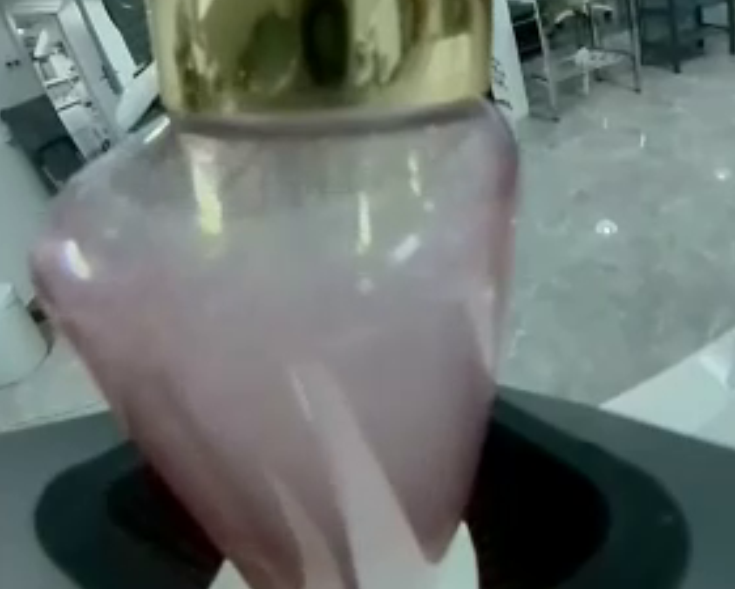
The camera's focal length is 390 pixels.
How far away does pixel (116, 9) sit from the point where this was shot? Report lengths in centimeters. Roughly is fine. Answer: 177 centimeters
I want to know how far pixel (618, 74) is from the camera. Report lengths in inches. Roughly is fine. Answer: 90 inches
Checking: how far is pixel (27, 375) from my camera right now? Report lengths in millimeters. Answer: 1895 millimeters
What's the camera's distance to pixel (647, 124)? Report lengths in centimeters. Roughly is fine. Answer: 174 centimeters
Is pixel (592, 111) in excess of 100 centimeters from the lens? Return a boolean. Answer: true
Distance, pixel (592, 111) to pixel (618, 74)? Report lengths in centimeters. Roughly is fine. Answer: 67 centimeters
